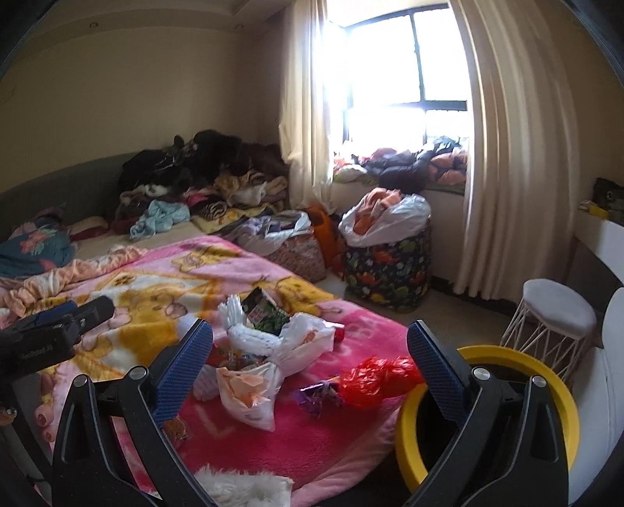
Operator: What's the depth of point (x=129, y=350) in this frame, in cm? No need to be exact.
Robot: about 29 centimeters
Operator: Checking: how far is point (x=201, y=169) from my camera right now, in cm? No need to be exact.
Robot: about 157 centimeters
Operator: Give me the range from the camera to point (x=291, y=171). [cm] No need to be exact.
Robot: about 192 centimeters
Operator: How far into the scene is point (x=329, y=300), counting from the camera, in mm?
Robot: about 470 millimeters
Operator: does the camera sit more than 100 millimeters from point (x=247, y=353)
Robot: yes
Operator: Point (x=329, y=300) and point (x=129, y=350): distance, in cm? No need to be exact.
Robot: about 39 centimeters
